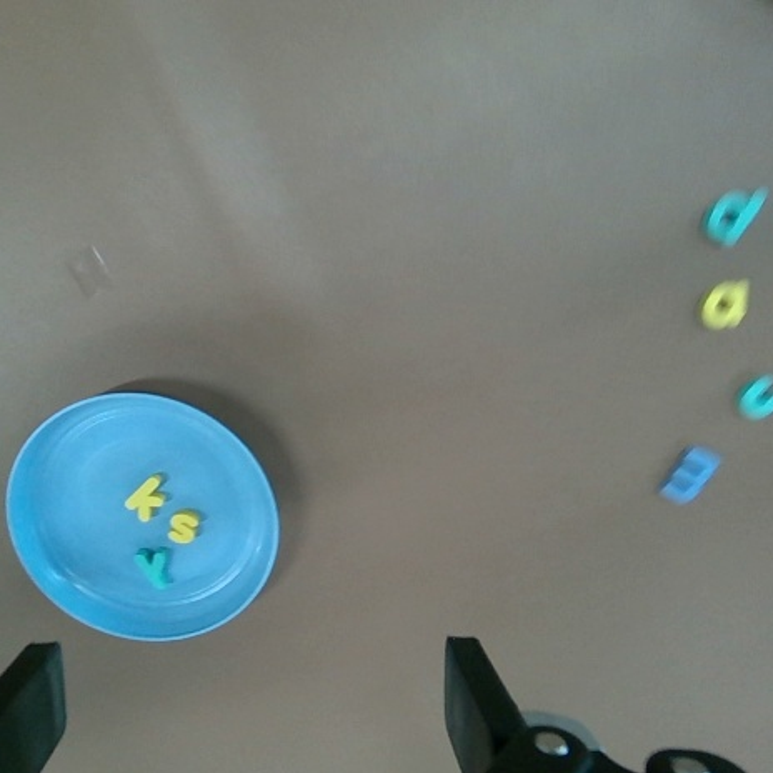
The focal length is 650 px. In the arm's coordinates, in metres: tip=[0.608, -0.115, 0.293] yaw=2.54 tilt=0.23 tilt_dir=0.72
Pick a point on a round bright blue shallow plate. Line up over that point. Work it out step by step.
Round bright blue shallow plate: at (84, 462)
Where the gripper would land: (307, 364)
Error right in the picture ≈ -0.164 m
Error up in the picture ≈ -0.070 m
Picture right, in the arm's axes = (cos(yaw), sin(yaw)) = (cos(2.54), sin(2.54)) = (-0.824, 0.566)
Picture up, in the arm's axes = (-sin(yaw), cos(yaw)) = (-0.566, -0.824)
Move = error right × picture right + error up × picture up = -0.164 × (-0.824, 0.566) + (-0.070) × (-0.566, -0.824) = (0.175, -0.035) m
New position = tip + move = (0.608, -0.115) + (0.175, -0.035) = (0.783, -0.150) m
Length of the move = √(0.175² + (-0.035)²) = 0.178 m
Lined up to begin with (within 0.02 m)? 0.178 ≥ 0.02, so no
